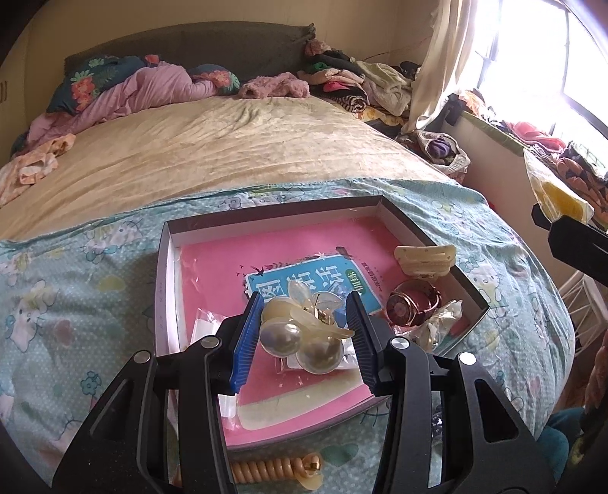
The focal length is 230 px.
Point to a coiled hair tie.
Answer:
(274, 469)

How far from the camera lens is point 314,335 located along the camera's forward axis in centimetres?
10.1

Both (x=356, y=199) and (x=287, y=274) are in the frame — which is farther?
(x=356, y=199)

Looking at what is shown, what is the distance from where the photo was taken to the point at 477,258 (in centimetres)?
30.0

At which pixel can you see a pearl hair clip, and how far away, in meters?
(300, 338), 0.101 meters

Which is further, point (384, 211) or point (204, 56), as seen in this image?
point (204, 56)

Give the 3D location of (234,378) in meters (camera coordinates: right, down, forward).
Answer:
(-0.022, 0.044, 0.065)

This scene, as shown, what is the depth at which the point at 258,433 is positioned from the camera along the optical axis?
0.121 meters

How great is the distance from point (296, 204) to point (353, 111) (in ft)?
4.562

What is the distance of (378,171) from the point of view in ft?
1.642

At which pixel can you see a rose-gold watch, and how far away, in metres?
(412,306), 0.189 metres

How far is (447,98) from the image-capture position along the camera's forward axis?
1.319m

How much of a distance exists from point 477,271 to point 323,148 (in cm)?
46.1

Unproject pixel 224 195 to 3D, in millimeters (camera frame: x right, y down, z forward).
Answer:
(-119, -71, 334)

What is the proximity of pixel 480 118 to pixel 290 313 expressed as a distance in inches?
79.84

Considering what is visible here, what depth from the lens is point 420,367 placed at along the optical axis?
62mm

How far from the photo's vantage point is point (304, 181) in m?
0.406

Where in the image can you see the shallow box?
[433, 243]

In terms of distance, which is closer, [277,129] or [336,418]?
[336,418]

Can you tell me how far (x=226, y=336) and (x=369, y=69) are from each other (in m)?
2.005

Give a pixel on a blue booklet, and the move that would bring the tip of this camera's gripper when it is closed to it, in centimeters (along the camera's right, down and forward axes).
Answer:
[342, 279], offset (4.1, 0.4, 11.2)

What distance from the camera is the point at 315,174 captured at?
1.443 ft
